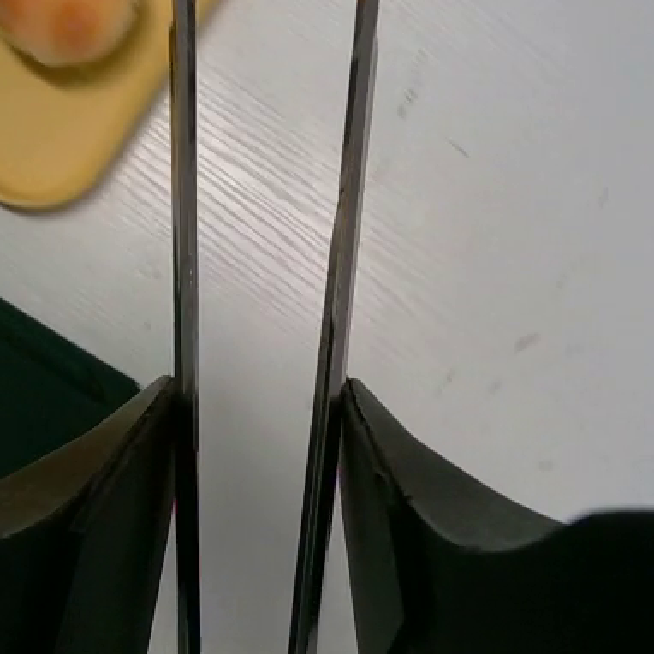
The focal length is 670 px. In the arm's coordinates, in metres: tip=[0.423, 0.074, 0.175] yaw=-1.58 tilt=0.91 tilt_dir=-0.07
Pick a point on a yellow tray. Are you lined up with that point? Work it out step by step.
Yellow tray: at (26, 136)
Going straight down, the gripper lands at: (245, 362)
Error right in the picture ≈ -0.099 m
Error up in the picture ≈ 0.100 m
Picture right, in the arm's axes = (cos(yaw), sin(yaw)) = (cos(-1.58), sin(-1.58)) = (-0.009, -1.000)
Picture up, in the arm's axes = (-sin(yaw), cos(yaw)) = (1.000, -0.009)
Move = error right * picture right + error up * picture up = -0.099 * (-0.009, -1.000) + 0.100 * (1.000, -0.009) = (0.101, 0.098) m
Target = tip + move = (0.423, 0.074) + (0.101, 0.098) = (0.524, 0.172) m
Length of the move = sqrt(0.101^2 + 0.098^2) = 0.141 m
Lined up (within 0.02 m)? 0.141 >= 0.02, so no
